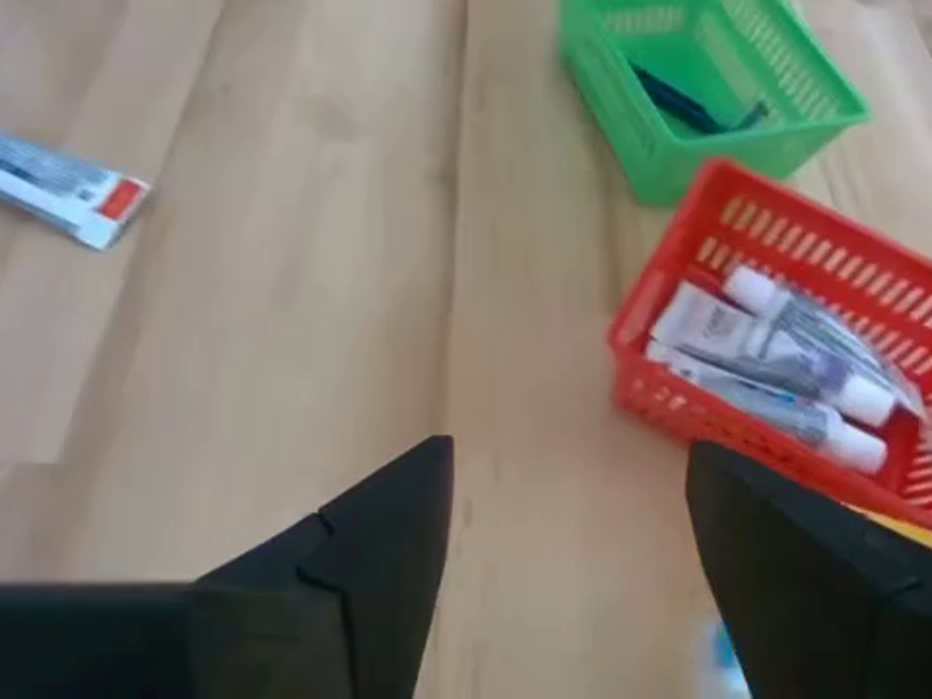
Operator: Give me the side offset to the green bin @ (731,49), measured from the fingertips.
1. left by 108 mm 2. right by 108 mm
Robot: 2
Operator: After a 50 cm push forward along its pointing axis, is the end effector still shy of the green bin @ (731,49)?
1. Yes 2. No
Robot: 2
